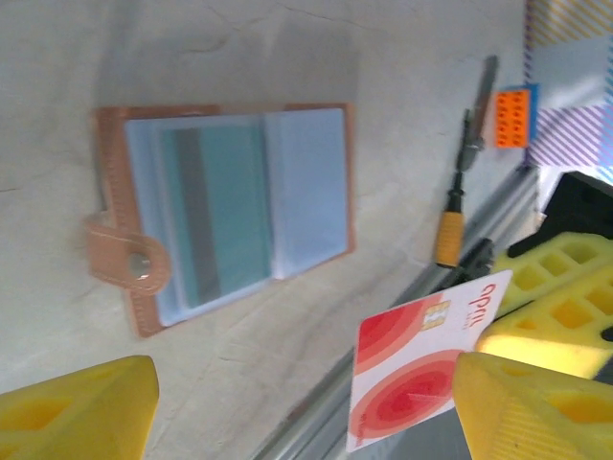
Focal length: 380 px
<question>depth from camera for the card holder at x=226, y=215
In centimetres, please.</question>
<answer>Approximately 18.9 cm.</answer>
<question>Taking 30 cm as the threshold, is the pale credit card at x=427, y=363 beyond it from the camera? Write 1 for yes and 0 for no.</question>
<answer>0</answer>
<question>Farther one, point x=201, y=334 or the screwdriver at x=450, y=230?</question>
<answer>The screwdriver at x=450, y=230.</answer>
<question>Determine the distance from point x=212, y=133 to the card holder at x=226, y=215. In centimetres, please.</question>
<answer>Approximately 4.0 cm.</answer>
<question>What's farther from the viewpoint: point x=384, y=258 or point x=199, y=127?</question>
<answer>Point x=384, y=258.</answer>
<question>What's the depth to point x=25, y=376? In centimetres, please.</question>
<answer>Approximately 14.8 cm.</answer>
